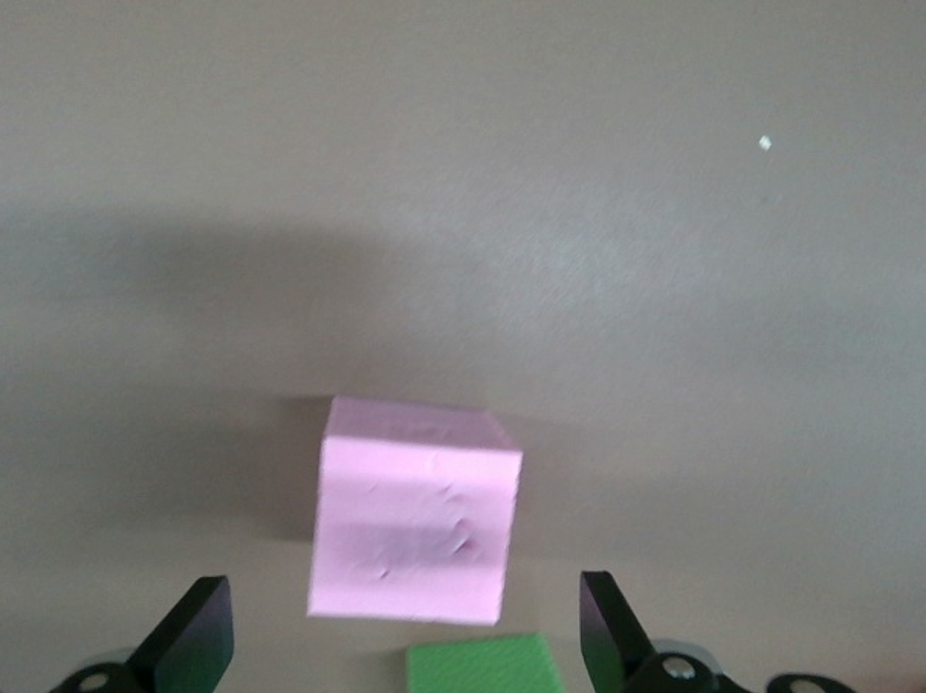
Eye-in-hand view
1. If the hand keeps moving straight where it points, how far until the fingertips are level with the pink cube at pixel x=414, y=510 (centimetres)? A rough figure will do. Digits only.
3
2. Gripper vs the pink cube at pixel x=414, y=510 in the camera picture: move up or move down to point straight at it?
up
